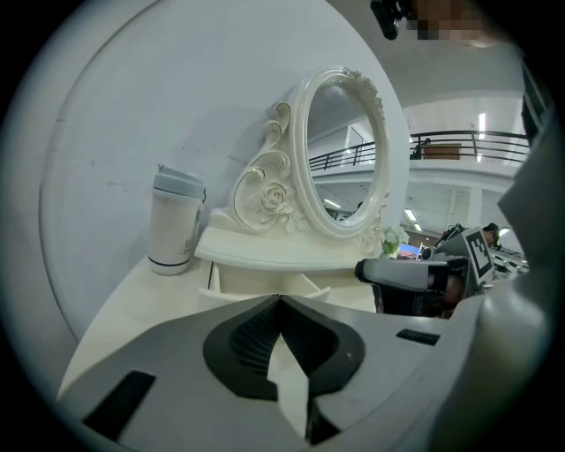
Of the spot at x=192, y=150 and the drawer at pixel x=265, y=284, the one in front from the camera's view is the drawer at pixel x=265, y=284.
Of the two, the spot at x=364, y=149 and the spot at x=333, y=315, the farther is the spot at x=364, y=149.
In camera coordinates, the spot at x=275, y=171 has a depth of 296 millimeters.
A straight line from the spot at x=242, y=187 to the drawer at pixel x=265, y=284 would be 195 millimeters long.
Of the spot at x=260, y=146 and the spot at x=242, y=187, the more remote from the camera is the spot at x=260, y=146.
The distance from the camera to the spot at x=286, y=237 is 348 millimeters.
The real-world distance between the spot at x=192, y=150 and the spot at x=275, y=171 is approximately 204 millimeters.
